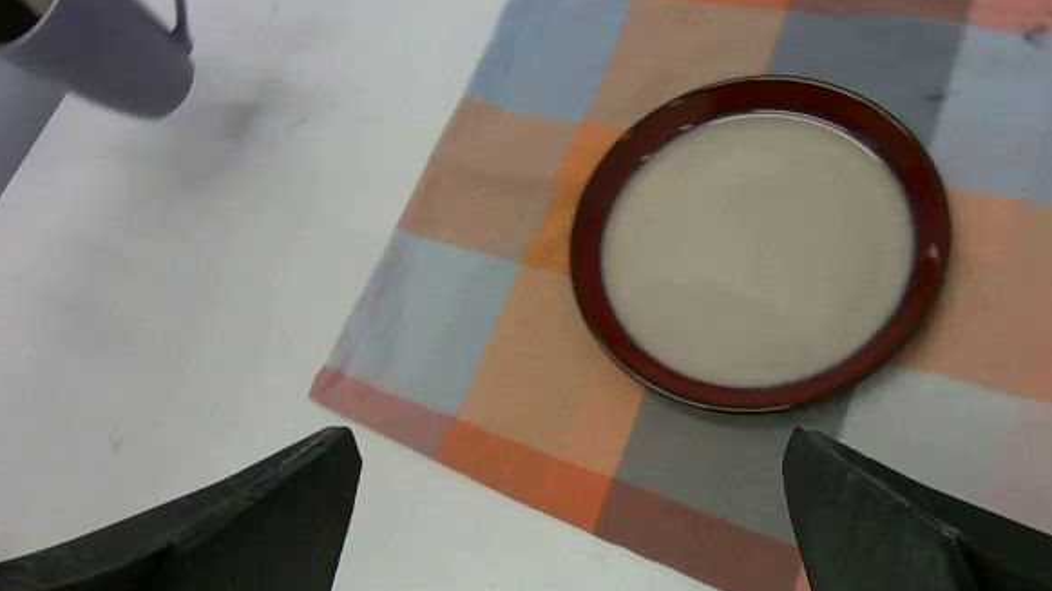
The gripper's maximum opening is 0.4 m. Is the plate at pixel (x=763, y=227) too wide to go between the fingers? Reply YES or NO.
NO.
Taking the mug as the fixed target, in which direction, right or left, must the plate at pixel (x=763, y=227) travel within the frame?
Left.
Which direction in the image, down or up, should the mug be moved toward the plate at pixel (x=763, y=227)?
Down.
